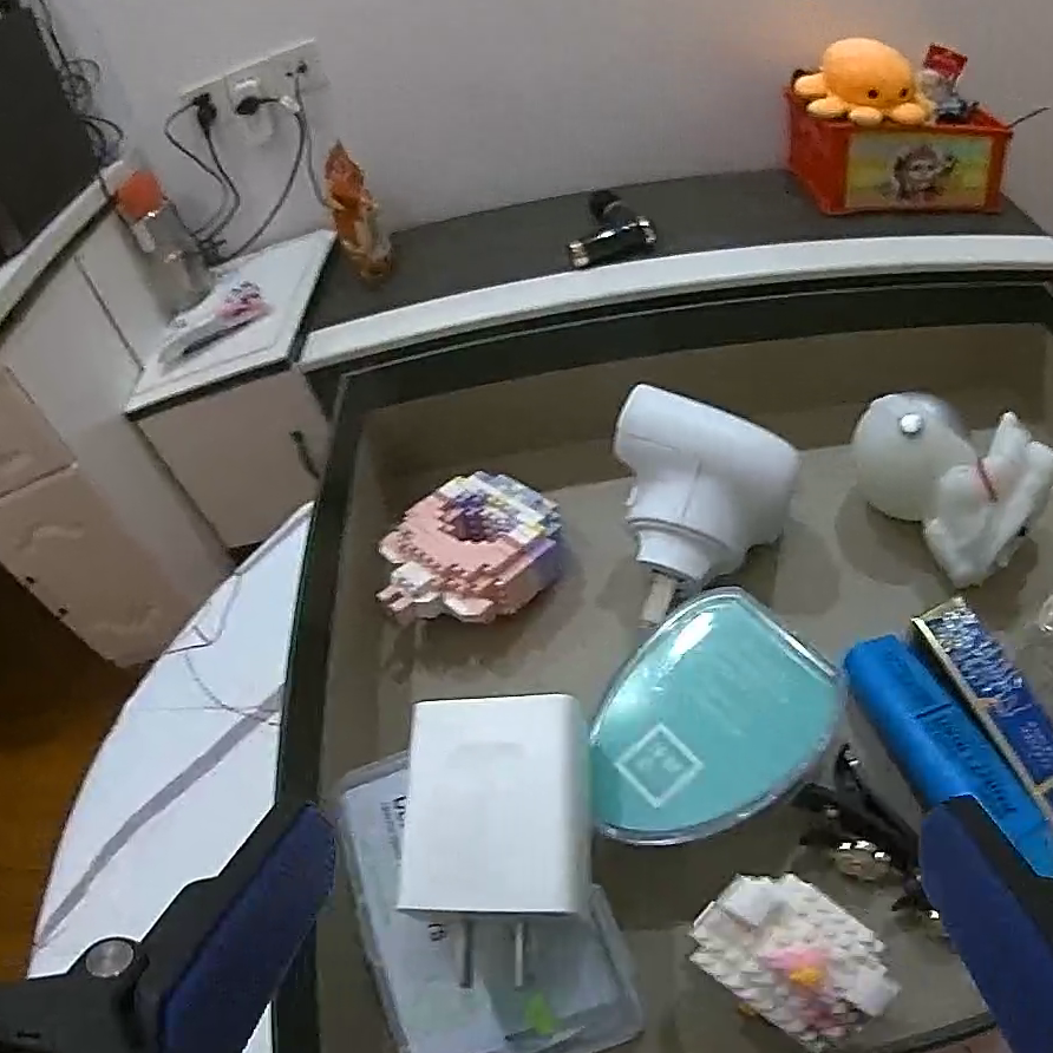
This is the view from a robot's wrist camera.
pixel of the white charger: (497, 805)
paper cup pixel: paper cup not visible
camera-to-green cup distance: no green cup in view
